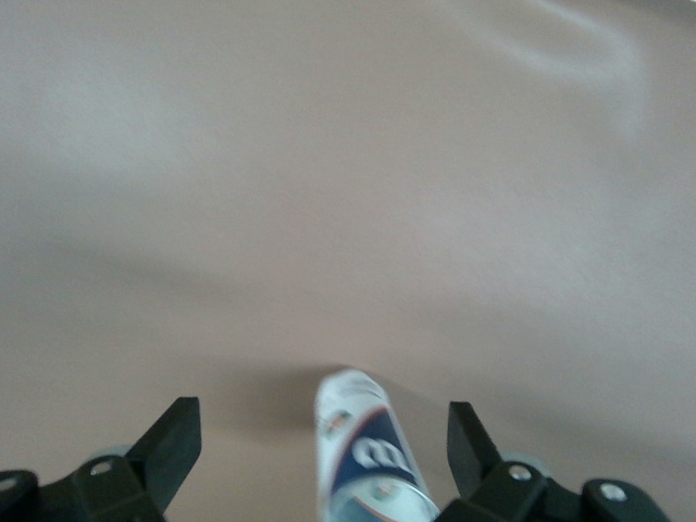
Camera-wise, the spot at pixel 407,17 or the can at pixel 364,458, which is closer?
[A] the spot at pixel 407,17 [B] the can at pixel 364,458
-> [B]
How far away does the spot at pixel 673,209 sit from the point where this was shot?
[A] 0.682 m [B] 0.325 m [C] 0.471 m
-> [C]
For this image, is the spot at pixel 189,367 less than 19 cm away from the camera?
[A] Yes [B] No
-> [B]
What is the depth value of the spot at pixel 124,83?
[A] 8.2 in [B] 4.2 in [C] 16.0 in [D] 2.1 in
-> [C]
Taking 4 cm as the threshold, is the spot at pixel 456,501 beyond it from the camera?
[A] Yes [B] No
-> [A]
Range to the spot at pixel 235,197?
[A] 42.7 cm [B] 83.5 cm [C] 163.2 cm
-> [A]
